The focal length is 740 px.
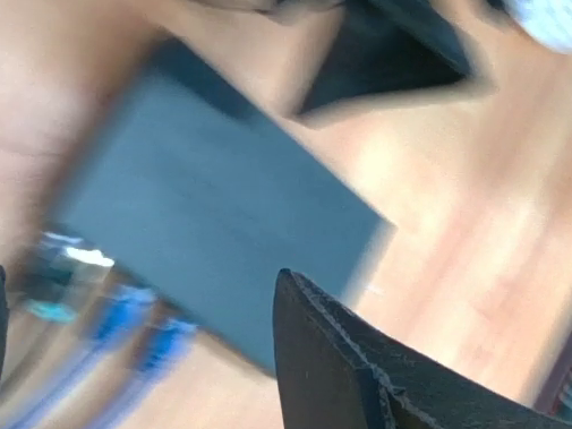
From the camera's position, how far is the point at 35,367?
0.315m

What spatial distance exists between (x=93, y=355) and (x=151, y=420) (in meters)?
0.049

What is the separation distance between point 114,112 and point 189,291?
8.9cm

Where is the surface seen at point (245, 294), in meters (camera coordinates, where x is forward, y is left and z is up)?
(0.352, 0.021, -0.038)

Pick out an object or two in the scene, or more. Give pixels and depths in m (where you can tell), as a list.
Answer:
- switch (207, 216): 0.337 m
- blue cables (96, 352)

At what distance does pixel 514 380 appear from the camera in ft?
1.690

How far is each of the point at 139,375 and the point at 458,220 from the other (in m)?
0.226

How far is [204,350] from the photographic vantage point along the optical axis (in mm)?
369

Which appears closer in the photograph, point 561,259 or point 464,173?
point 464,173

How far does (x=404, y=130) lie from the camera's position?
17.48 inches

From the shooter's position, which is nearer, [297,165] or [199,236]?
[199,236]

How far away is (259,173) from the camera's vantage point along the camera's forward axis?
35.3 cm

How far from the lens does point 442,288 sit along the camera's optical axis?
1.541ft

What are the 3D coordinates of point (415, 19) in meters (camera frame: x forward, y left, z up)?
(0.250, -0.040, 0.064)

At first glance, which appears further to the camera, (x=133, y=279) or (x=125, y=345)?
(x=125, y=345)

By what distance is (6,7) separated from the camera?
0.977 ft

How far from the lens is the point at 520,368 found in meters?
0.518

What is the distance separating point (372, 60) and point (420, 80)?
0.84 inches
